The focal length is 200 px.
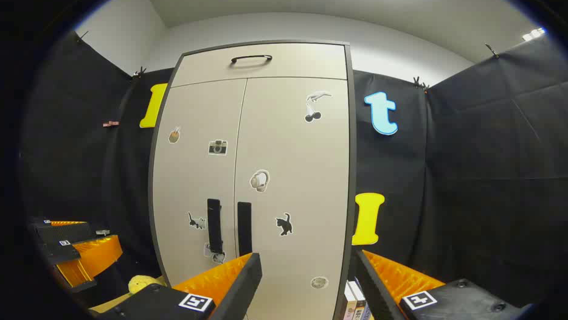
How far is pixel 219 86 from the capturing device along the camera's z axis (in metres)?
0.47

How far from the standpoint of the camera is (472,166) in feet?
1.87

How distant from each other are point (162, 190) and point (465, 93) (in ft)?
4.42

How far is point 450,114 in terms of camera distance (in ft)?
2.44

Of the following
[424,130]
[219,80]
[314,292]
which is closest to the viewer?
[314,292]

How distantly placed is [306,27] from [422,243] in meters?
1.83

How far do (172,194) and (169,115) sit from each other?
24.5 centimetres

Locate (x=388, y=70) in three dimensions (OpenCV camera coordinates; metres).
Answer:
(0.688, -0.703, 1.059)

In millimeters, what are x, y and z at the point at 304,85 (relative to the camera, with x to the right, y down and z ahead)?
(48, -211, 453)

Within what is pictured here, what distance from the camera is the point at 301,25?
3.739 ft

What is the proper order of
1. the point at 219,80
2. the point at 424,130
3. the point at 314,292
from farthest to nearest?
the point at 424,130 > the point at 219,80 > the point at 314,292

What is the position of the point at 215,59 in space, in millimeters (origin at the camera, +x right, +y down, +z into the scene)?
(-217, -343, 497)

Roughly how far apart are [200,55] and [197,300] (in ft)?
2.24

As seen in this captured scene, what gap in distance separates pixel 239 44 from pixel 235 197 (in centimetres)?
51.5

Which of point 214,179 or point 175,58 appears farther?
point 175,58

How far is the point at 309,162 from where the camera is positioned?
41.9cm

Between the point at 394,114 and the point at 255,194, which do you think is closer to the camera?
the point at 255,194

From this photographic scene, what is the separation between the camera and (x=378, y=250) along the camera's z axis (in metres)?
0.89

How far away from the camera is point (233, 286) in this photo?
9.2 cm

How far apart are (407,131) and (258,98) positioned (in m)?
0.91

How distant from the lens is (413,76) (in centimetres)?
104.3

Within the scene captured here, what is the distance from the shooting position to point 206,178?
1.422ft
